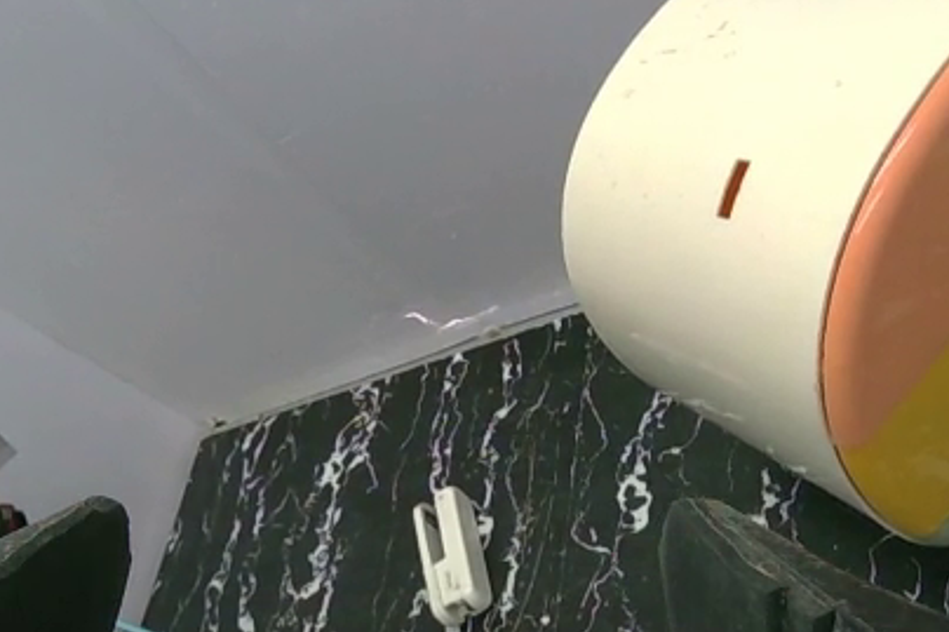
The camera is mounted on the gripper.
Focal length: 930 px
The small white plastic clip located at x=459, y=595 has a width of 1.8 inches.
